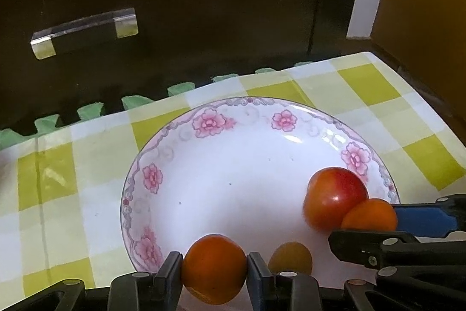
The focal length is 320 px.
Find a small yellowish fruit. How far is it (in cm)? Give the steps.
Location: (290, 259)
Endpoints: (270, 256), (312, 258)
Span in pixels = √((312 - 270)² + (258 - 256)²) = 42 px
Physical span ≈ 2.5 cm
Depth = focal length · physical span / span in pixels = 320 · 2.5 / 42 = 19.0 cm
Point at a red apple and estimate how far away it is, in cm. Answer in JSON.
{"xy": [336, 198], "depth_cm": 18.3}
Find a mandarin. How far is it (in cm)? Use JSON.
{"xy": [215, 269], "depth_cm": 13.8}
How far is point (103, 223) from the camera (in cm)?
22.0
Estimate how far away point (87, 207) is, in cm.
22.7
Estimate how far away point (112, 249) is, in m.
0.209
